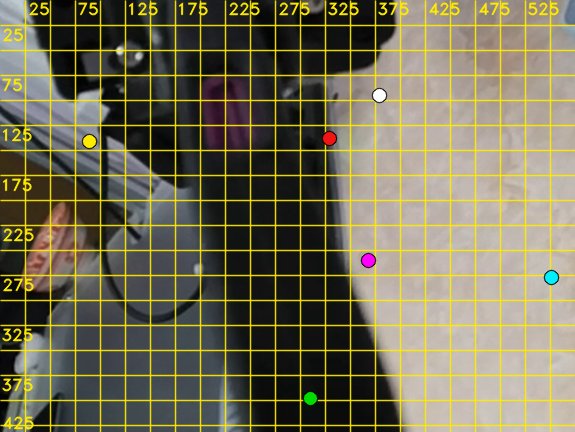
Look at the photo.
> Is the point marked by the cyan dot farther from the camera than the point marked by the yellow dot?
No
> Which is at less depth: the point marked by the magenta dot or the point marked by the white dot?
The point marked by the magenta dot.
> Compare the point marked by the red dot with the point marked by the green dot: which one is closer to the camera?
That's the point marked by the green dot.
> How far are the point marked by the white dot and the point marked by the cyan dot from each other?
Roughly 24 cm.
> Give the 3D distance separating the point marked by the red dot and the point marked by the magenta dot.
Somewhere around 14 cm.
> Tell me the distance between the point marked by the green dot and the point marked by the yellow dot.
The distance is about 77 cm.
